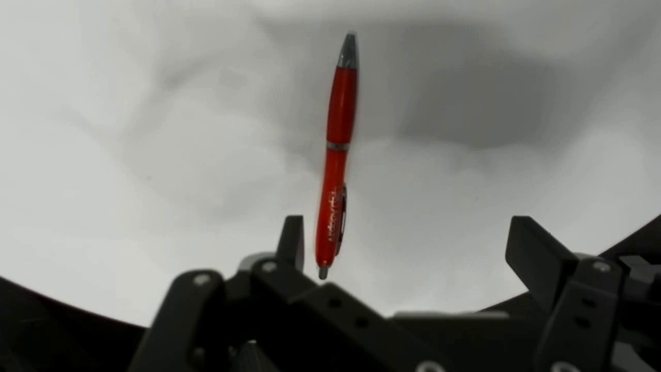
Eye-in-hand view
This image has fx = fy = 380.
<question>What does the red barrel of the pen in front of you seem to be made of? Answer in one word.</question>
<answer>Plastic</answer>
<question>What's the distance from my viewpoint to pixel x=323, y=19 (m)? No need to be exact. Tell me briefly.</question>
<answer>0.18 m, roughly.</answer>
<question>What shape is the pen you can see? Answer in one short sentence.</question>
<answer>It is long and thin, with a tapered tip.</answer>
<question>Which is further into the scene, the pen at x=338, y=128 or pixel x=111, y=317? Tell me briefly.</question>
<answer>My answer is pixel x=111, y=317.</answer>
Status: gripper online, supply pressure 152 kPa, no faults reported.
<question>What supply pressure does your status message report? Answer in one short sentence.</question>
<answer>The supply pressure is 152 kPa.</answer>
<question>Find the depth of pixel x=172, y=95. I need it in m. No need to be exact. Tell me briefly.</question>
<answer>Estimated at 0.20 m.</answer>
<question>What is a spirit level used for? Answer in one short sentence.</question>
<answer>It is used to check whether a surface is level or upright.</answer>
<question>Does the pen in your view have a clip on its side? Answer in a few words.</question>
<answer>Yes, it does.</answer>
